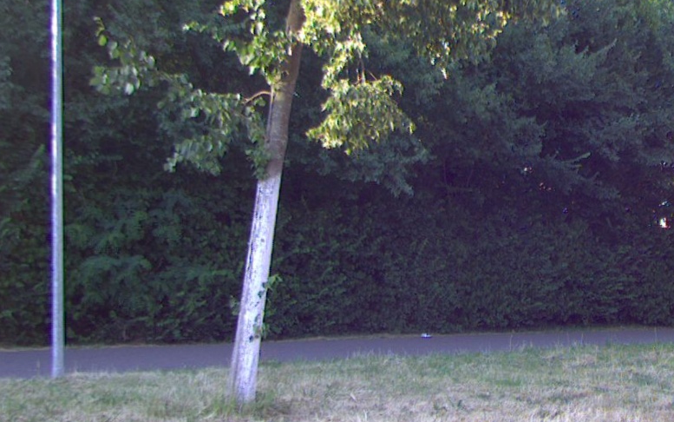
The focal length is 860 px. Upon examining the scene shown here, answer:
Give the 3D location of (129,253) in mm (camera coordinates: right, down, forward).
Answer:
(-3635, 772, 16397)

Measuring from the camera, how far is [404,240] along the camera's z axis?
757 inches

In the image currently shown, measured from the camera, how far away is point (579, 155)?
20.6 metres

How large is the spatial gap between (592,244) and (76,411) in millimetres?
16763

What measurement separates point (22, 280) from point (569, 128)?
12.3m

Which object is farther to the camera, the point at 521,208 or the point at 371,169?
the point at 521,208

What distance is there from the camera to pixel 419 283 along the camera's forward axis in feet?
63.0

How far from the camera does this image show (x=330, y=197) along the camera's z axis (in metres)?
19.4

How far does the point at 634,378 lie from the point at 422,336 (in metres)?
7.60

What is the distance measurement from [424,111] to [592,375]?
8.47m

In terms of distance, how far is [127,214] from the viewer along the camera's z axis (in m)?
15.8

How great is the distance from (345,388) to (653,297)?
50.2ft

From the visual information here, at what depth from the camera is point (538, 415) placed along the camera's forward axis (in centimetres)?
787

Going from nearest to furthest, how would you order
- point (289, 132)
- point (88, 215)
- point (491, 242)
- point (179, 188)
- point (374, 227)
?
point (289, 132), point (88, 215), point (179, 188), point (374, 227), point (491, 242)

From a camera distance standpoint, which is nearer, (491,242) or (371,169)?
(371,169)

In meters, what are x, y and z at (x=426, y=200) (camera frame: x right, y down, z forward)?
(2.02, -0.23, 19.28)

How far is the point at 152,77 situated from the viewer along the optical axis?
26.2ft

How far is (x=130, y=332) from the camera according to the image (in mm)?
16091

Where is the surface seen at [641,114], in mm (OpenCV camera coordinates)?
(6632, -2076, 18268)

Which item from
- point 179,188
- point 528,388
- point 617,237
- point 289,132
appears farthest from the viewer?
point 617,237

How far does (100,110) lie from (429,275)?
26.3 feet

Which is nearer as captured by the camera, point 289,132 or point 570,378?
point 289,132

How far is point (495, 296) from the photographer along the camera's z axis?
65.9 ft
